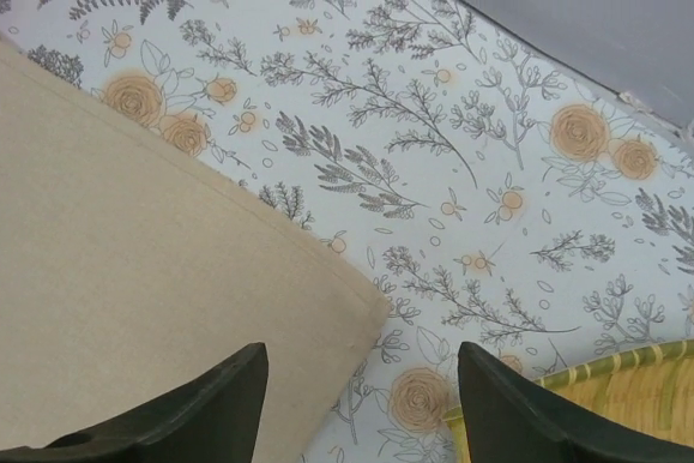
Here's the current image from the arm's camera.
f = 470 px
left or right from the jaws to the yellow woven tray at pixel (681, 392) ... right
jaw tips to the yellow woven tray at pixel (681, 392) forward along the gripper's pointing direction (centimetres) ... 5.1
